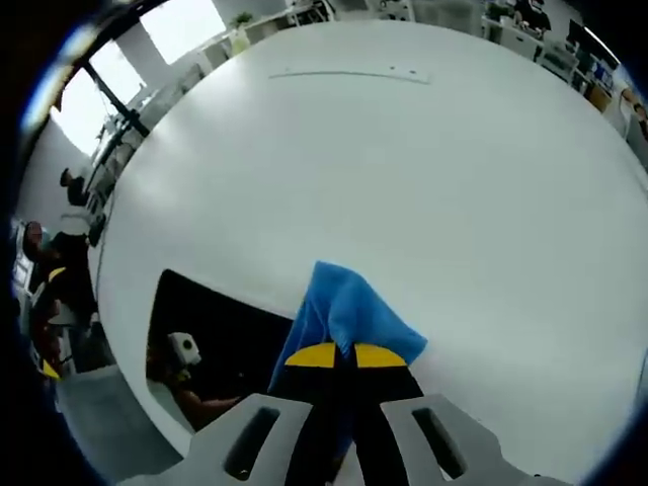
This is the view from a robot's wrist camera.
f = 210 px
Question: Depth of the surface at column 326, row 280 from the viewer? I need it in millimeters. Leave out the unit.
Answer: 133

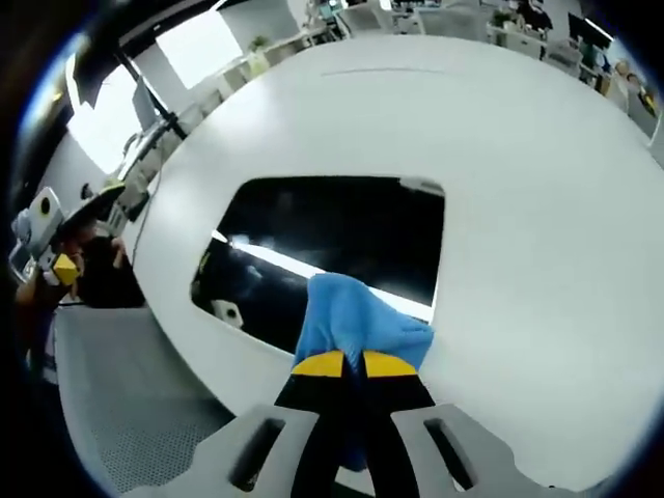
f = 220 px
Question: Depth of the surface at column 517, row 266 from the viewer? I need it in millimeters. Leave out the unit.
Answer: 124

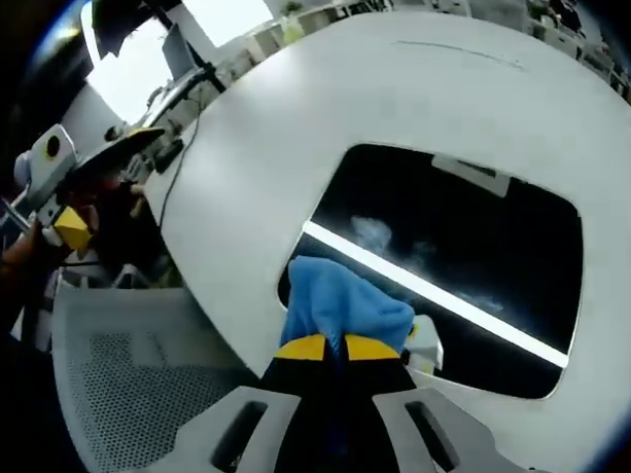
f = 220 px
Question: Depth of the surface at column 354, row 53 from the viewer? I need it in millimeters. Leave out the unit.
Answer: 327

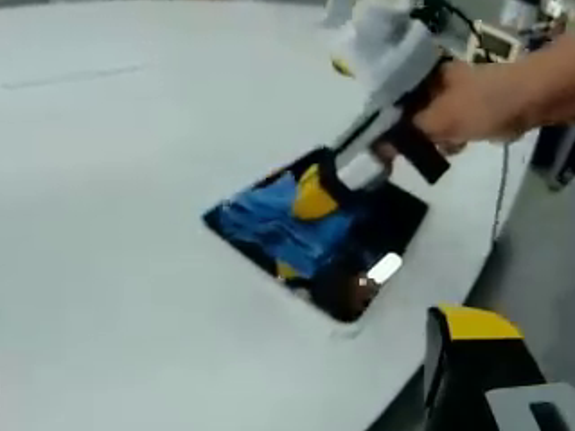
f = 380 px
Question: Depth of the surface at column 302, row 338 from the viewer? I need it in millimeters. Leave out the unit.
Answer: 273

